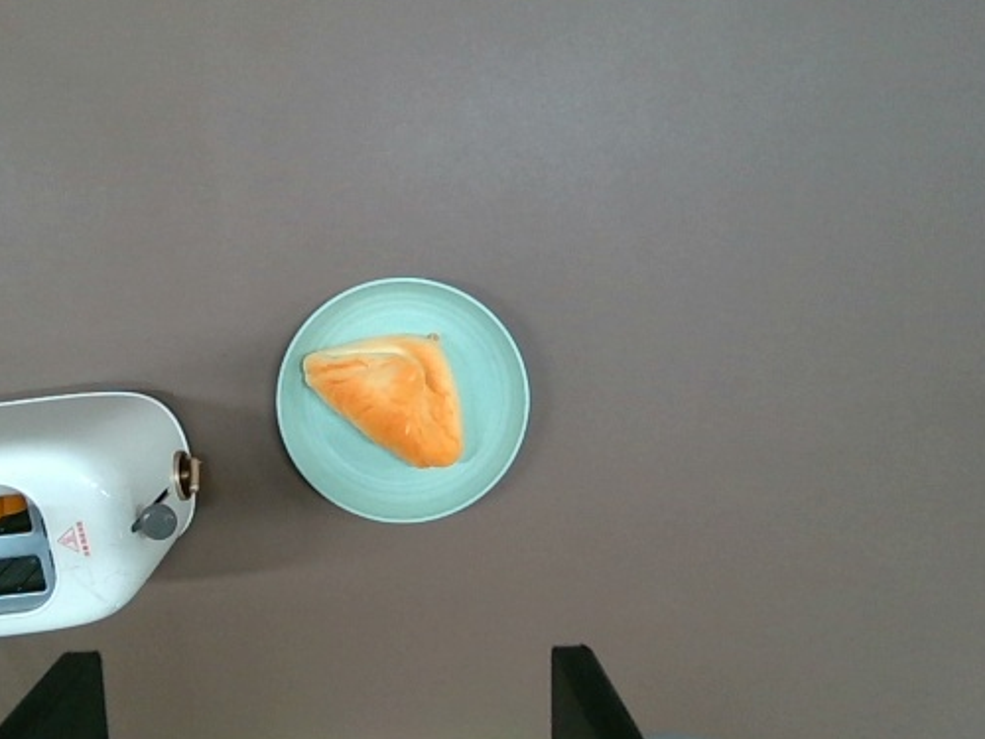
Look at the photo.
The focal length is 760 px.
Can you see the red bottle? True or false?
False.

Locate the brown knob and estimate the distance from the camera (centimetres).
(x=188, y=475), 60.0 centimetres

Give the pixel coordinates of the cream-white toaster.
(x=42, y=470)

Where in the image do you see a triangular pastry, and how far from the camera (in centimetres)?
(x=394, y=403), 57.9 centimetres

